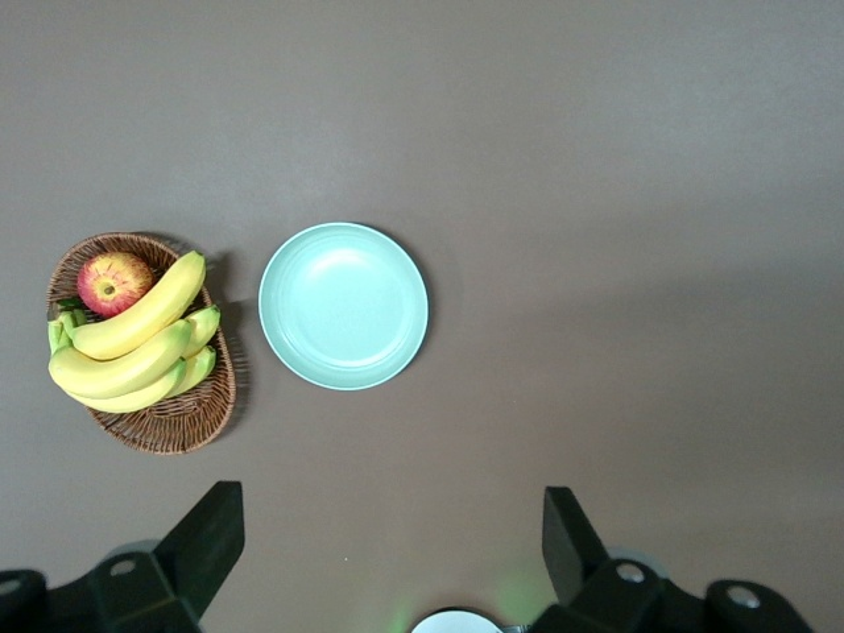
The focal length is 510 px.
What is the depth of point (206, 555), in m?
0.125
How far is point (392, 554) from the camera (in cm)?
69.9
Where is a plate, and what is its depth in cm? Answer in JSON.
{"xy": [340, 296], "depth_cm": 61.1}
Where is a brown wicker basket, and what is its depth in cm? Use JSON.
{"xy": [182, 422], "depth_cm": 65.6}
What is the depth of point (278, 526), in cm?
70.1
